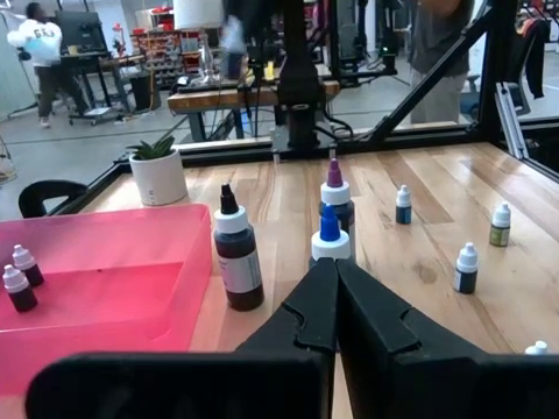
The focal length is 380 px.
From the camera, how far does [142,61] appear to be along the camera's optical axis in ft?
12.556

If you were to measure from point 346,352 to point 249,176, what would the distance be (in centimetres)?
61.3

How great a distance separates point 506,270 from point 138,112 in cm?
432.3

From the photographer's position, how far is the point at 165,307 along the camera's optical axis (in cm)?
27.4

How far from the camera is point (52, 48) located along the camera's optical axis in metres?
3.875

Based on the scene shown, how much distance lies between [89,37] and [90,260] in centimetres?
442.4

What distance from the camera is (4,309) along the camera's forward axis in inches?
15.79

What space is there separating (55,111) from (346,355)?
537.6cm

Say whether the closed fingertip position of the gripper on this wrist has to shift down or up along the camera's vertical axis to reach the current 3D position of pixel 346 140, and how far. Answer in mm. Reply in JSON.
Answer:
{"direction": "up", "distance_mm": 156}

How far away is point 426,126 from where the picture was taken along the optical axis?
76.9 cm

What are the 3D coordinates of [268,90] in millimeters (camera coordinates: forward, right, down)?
(1059, -29, -333)

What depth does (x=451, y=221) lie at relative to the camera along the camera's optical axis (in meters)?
0.453

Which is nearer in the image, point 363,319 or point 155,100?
point 363,319

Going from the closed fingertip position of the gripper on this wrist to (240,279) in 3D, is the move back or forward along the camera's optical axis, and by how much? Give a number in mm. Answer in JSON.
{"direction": "forward", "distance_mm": 232}

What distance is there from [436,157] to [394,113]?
0.121 meters

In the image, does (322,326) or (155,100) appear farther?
(155,100)

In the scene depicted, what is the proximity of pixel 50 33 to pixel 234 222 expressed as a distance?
14.691 feet

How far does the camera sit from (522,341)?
27.6cm

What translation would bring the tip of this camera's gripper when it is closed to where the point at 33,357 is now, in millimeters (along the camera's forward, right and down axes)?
(167, -191, 85)

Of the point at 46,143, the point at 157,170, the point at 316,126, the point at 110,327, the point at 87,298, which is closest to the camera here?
the point at 110,327

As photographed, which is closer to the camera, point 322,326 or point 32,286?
point 322,326

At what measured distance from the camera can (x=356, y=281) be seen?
85 millimetres

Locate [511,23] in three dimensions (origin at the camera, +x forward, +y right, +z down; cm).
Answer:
(62.2, 40.2, -32.2)

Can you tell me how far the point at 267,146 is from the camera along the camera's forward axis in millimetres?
788

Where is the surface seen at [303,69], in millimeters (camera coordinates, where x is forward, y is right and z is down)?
(660, 43, -245)

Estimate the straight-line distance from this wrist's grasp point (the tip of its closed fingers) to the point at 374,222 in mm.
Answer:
379

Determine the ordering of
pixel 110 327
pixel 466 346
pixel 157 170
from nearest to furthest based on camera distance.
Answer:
pixel 466 346 < pixel 110 327 < pixel 157 170
